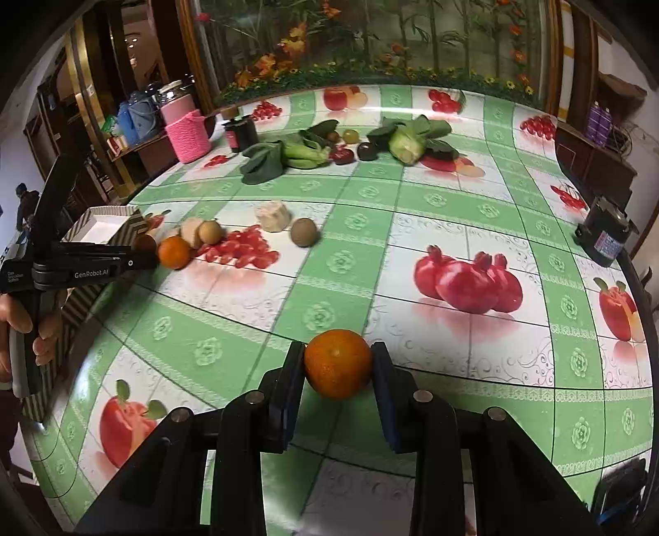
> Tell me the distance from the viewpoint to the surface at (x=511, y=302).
151 mm.
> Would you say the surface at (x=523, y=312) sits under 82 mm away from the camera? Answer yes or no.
No.
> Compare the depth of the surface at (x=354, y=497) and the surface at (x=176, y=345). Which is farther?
The surface at (x=176, y=345).
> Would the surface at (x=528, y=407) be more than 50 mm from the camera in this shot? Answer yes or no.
Yes.
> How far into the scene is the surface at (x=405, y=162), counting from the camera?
277 mm.
